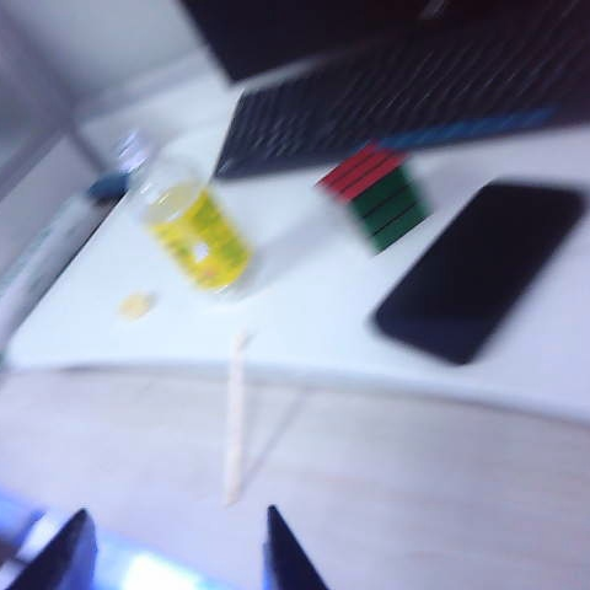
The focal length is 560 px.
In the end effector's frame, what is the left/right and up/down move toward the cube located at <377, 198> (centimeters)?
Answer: right: 11.4; down: 8.3
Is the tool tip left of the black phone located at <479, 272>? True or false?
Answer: true
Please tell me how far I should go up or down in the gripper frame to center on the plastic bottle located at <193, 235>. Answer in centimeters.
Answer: down: 12.4
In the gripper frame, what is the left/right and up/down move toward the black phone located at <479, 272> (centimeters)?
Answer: right: 16.7; down: 10.2
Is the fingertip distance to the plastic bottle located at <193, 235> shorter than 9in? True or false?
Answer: false
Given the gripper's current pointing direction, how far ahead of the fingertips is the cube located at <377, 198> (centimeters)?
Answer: 35.1
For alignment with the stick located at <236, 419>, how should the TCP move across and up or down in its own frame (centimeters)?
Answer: right: 0.4; down: 27.7
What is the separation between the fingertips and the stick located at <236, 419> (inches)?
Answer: 16.2
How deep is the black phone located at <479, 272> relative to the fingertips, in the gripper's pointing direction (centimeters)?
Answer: 26.9
